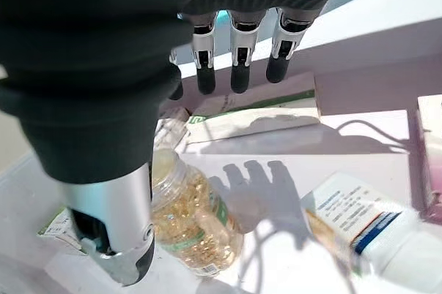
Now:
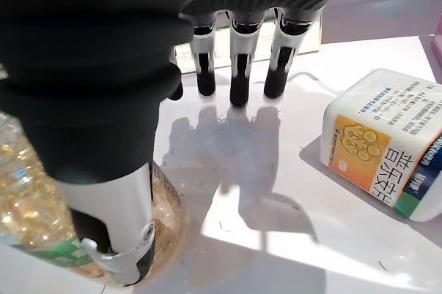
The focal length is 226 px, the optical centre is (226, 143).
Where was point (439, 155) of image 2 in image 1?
[358, 247]
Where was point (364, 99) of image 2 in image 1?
[323, 198]
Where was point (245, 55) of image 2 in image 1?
moved
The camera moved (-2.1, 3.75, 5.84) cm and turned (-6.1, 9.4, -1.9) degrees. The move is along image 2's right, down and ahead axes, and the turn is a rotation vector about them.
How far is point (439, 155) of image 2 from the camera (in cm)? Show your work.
Same point in image 1: (358, 247)
Lens distortion: small
Corrected for the turn = (358, 247) rotated by (6.1, -9.4, 1.9) degrees = (305, 216)
Shift in x = 305 - 439 = -134 px
Pixels from centre = 305 - 226 = 79 px
Depth = (focal length · move right - pixels from centre · move ahead) / shift = (226 · (-2.1) - 79 · 5.84) / (-134) = (-474.6 - 461.36) / (-134) = -935.96 / (-134) = 7.0 cm
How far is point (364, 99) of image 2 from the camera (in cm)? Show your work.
Same point in image 1: (323, 198)
Lens distortion: small
Corrected for the turn = (323, 198) rotated by (6.1, -9.4, 1.9) degrees = (279, 173)
Shift in x = 279 - 364 = -85 px
Pixels from centre = 279 - 226 = 53 px
Depth = (focal length · move right - pixels from centre · move ahead) / shift = (226 · (-2.1) - 53 · 5.84) / (-85) = (-474.6 - 309.52) / (-85) = -784.12 / (-85) = 9.2 cm
